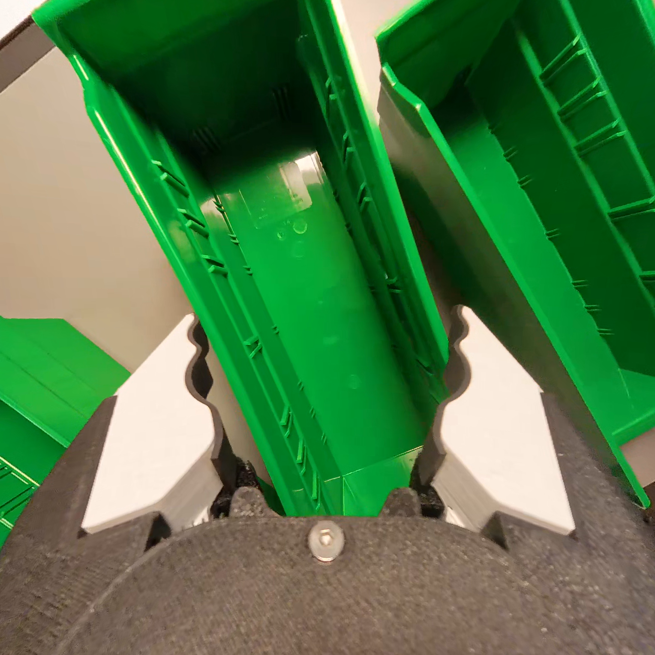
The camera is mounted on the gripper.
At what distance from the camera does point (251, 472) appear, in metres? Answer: About 0.263 meters
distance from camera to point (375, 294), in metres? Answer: About 0.213 meters
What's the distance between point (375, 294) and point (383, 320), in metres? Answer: About 0.019 meters
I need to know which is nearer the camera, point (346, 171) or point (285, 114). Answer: Point (346, 171)
